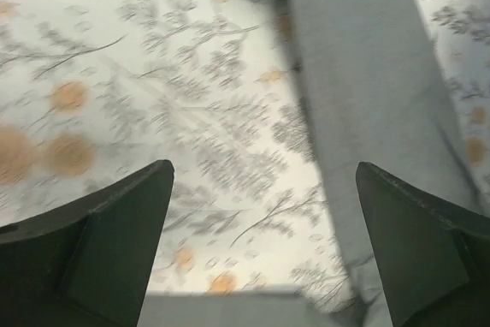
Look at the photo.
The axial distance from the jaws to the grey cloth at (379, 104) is 127 mm.
